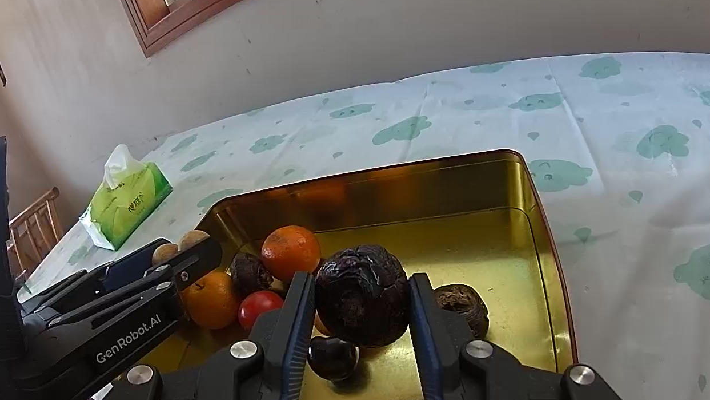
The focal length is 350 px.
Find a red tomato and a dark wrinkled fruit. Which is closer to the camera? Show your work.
Red tomato: at (262, 301), depth ≈ 20.2 cm
Dark wrinkled fruit: at (360, 285), depth ≈ 10.9 cm
Depths: 10.9 < 20.2
Closer: dark wrinkled fruit
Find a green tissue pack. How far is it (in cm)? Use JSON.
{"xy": [132, 190], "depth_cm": 41.6}
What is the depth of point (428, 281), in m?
0.110
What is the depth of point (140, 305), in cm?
11.1
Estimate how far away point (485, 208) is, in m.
0.231
